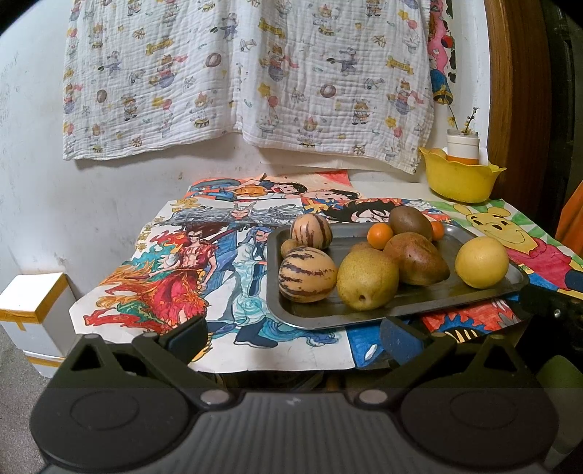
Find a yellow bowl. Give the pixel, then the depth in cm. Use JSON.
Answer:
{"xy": [461, 181], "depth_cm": 48.5}

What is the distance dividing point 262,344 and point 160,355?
5.11 inches

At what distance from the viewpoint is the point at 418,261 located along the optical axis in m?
0.239

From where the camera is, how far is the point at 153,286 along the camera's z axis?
0.894 ft

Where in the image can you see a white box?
[33, 314]

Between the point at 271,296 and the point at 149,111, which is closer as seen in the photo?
the point at 271,296

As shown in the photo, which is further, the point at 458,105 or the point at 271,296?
the point at 458,105

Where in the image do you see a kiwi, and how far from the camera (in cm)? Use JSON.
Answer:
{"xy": [410, 222], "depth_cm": 32.0}

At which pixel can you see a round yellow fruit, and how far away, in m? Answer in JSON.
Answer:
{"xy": [481, 261], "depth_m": 0.225}

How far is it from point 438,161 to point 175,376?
0.606 meters

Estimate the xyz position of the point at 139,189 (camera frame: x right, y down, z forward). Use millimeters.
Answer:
(-411, -167, 614)

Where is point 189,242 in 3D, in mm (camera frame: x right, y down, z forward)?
(-141, -14, 345)

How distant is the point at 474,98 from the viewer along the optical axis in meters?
0.546

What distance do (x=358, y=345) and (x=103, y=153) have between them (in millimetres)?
729

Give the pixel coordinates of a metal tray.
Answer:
(401, 312)

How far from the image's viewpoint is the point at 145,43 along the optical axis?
422 millimetres

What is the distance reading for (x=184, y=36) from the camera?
1.425ft

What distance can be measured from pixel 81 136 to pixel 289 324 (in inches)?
28.98

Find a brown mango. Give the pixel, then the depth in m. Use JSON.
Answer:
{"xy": [415, 259], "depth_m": 0.241}

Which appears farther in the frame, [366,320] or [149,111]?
[149,111]

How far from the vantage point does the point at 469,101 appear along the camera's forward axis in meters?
0.554

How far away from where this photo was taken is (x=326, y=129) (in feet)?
1.861

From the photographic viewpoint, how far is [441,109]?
0.565 meters
